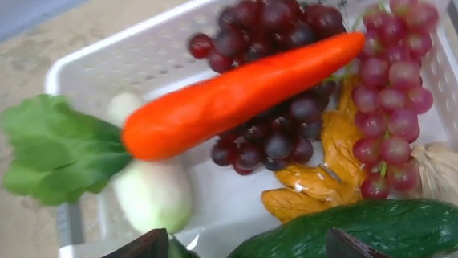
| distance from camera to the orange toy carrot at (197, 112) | 22.4 centimeters |
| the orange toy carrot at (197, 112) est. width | 3.1 centimeters |
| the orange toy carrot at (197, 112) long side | 17.0 centimeters |
